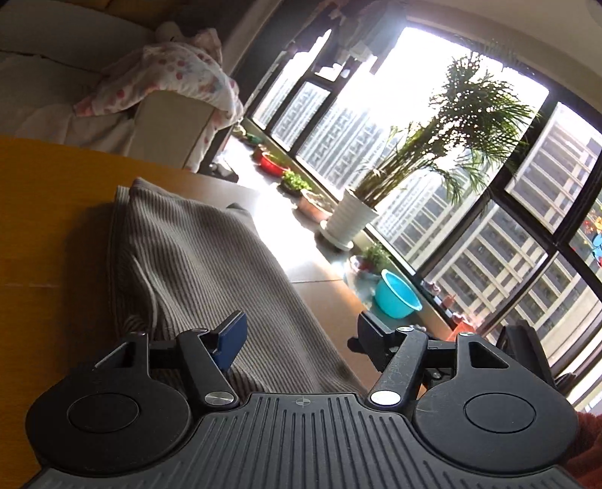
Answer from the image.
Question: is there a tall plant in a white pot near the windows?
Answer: yes, there is

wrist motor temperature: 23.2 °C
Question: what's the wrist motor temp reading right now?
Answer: The wrist motor temperature reads 23.2 °C.

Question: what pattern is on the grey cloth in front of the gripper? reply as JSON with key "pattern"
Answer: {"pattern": "thin stripes"}

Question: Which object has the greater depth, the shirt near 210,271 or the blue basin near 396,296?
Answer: My answer is the blue basin.

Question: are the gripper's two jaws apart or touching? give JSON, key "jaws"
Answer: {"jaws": "apart"}

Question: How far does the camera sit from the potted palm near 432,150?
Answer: Roughly 1.8m.

